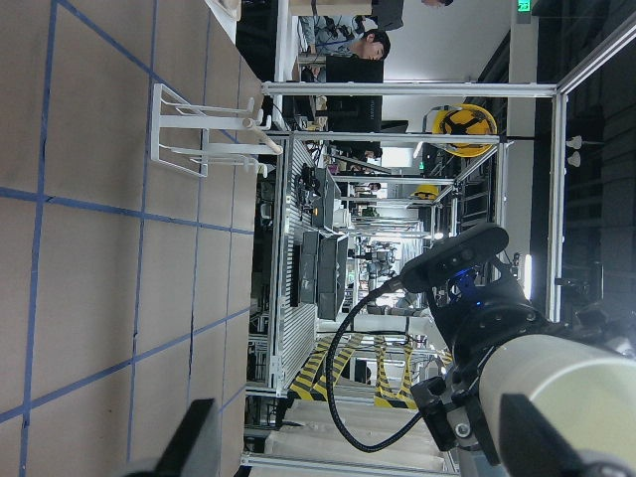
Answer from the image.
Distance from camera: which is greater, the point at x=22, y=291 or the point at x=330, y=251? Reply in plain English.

The point at x=330, y=251 is deeper.

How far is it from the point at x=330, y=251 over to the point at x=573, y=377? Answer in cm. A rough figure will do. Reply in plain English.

Straight line: 211 centimeters.

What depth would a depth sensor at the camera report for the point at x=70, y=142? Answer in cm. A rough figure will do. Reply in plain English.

Maybe 58 centimeters.

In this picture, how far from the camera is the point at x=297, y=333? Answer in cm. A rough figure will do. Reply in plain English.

Looks like 244 centimeters.

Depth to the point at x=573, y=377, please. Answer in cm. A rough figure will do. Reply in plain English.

I'd estimate 17 centimeters.

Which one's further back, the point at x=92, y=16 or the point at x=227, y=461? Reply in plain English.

The point at x=227, y=461 is the more distant one.

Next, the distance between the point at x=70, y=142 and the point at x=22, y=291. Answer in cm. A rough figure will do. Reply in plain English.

Roughly 19 centimeters.

